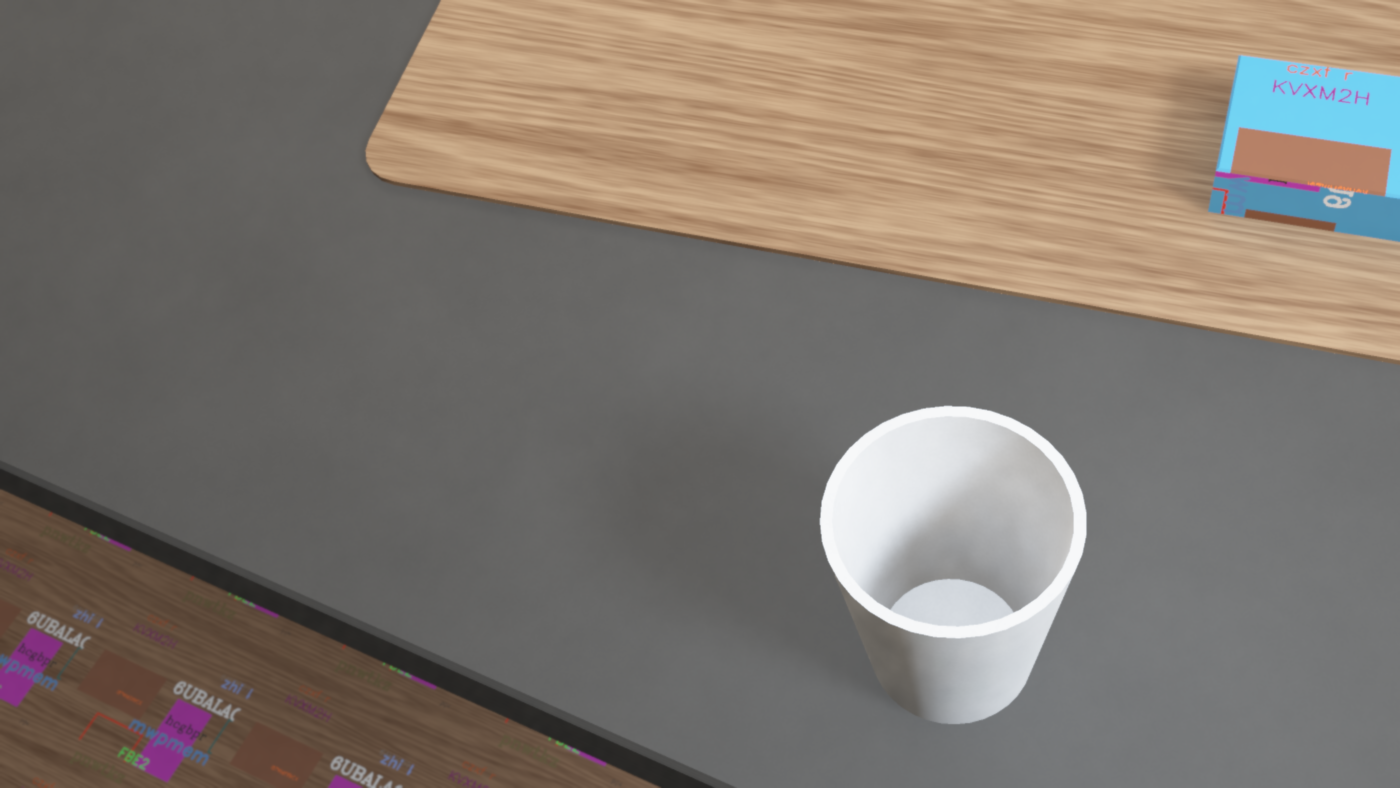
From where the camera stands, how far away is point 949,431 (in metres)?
0.48

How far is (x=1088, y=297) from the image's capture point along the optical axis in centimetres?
58.7

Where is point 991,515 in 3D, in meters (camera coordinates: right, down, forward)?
(0.082, 0.034, 0.506)

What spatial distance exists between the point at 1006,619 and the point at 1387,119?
0.817 ft

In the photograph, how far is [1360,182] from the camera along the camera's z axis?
571 millimetres

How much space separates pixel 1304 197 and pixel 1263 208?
14 millimetres

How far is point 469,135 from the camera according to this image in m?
0.66

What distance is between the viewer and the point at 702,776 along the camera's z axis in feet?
1.69

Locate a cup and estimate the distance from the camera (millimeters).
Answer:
[953,555], 526 millimeters

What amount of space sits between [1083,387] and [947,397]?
4.3 cm

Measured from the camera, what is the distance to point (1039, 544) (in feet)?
1.62

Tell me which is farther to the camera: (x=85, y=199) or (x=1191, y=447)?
(x=85, y=199)

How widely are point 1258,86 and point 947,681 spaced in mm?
246

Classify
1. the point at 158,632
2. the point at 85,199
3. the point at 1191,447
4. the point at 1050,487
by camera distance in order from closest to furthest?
1. the point at 1050,487
2. the point at 1191,447
3. the point at 85,199
4. the point at 158,632

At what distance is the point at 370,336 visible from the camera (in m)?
0.61

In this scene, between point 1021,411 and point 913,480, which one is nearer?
point 913,480

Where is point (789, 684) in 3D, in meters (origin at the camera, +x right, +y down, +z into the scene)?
(0.026, 0.085, 0.528)

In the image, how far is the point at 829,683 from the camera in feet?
1.73
